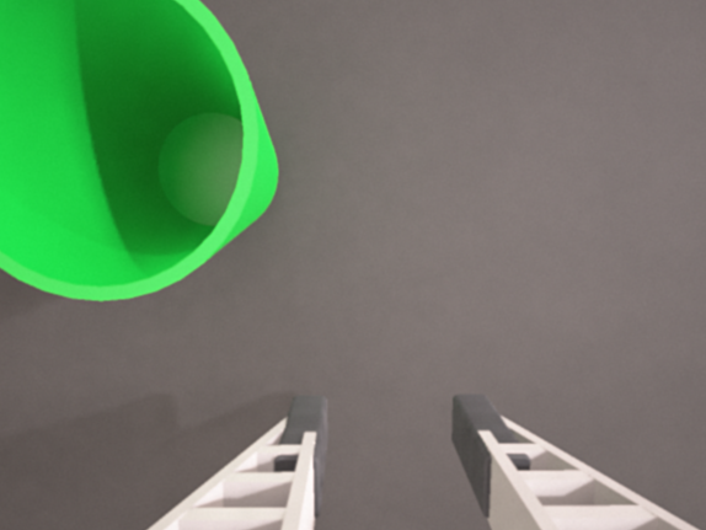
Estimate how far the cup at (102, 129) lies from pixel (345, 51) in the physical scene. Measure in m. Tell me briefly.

Around 0.092 meters, point to point.

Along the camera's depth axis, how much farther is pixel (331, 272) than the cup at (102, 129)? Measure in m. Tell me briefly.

0.042 meters farther.

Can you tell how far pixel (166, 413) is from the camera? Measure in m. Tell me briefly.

Depth: 0.180 meters.

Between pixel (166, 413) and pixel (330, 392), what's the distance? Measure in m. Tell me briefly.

Roughly 0.072 meters.

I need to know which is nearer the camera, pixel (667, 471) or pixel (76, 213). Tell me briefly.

Pixel (76, 213), by the look of it.

